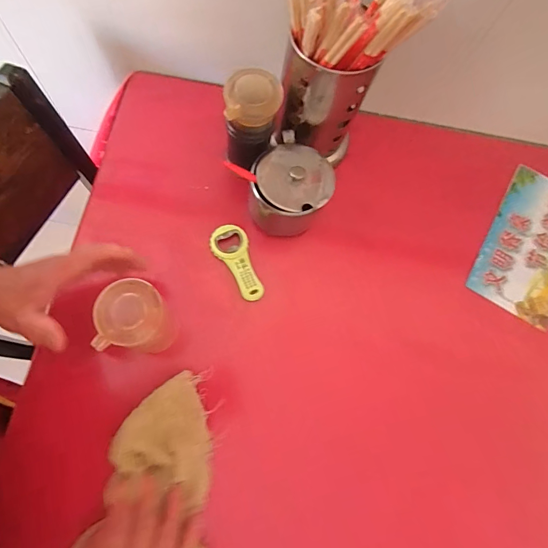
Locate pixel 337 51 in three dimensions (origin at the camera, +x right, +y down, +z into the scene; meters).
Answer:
(0.054, -0.198, 0.324)

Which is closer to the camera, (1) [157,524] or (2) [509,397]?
(1) [157,524]

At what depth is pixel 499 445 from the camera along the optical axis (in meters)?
0.440

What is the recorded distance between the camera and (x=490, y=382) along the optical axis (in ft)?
1.516

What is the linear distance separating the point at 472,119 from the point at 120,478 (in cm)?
62.7

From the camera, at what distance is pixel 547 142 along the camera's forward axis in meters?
0.557

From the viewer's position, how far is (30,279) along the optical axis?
0.309 m

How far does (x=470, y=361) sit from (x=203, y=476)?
33.8 cm

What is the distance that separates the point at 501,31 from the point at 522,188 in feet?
0.689

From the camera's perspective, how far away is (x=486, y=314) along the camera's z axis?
48.5 cm

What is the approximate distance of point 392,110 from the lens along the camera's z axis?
1.747 ft

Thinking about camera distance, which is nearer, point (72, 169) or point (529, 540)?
point (529, 540)

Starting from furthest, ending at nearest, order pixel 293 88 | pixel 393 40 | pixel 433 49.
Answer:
pixel 433 49 > pixel 293 88 > pixel 393 40

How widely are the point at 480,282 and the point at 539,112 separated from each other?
0.246 m

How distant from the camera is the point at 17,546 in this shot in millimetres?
357

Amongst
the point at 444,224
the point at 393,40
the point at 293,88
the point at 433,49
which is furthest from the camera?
the point at 444,224

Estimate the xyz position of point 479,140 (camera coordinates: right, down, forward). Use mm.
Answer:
(293, -196, 555)

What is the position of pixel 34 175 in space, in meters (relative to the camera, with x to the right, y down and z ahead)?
(-0.348, -0.144, 0.492)

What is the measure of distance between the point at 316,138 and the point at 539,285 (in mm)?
336

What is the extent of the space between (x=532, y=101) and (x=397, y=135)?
16.5 centimetres

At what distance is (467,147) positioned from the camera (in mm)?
548

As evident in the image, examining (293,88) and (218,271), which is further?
(218,271)

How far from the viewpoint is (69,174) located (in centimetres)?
55.6
